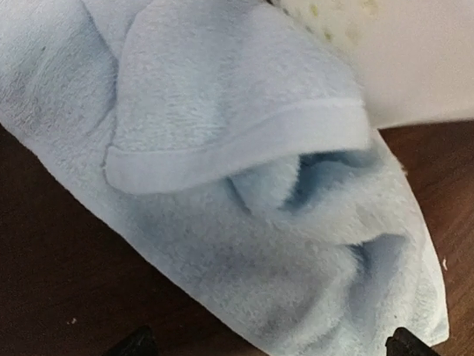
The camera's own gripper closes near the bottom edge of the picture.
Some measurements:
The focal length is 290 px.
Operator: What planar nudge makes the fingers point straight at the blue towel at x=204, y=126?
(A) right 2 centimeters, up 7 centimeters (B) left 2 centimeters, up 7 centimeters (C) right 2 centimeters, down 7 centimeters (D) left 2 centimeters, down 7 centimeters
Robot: (B) left 2 centimeters, up 7 centimeters
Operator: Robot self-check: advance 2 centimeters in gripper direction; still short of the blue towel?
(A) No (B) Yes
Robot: (B) Yes
